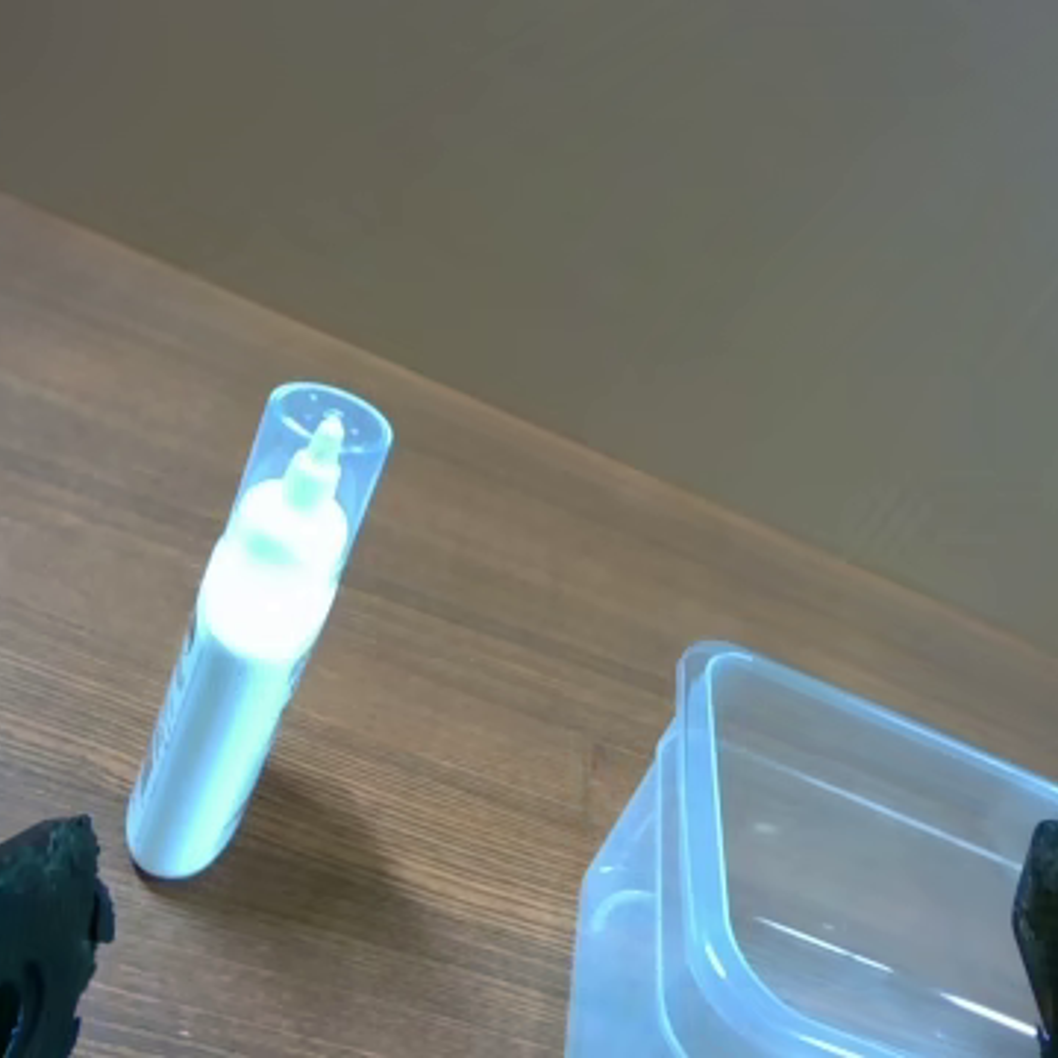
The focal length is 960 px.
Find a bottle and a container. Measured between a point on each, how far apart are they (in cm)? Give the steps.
Bottle: at (318, 454), depth ≈ 22.1 cm
Container: at (809, 862), depth ≈ 31.3 cm
Gap across the image ≈ 18.7 cm
Depth gap = 31.3 - 22.1 = 9.2 cm
Distance = √(gap across the image² + depth gap²) = √(18.7² + 9.2²) = 20.8 cm
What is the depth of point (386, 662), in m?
0.370
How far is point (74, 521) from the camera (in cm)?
35.7
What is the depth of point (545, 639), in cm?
42.9
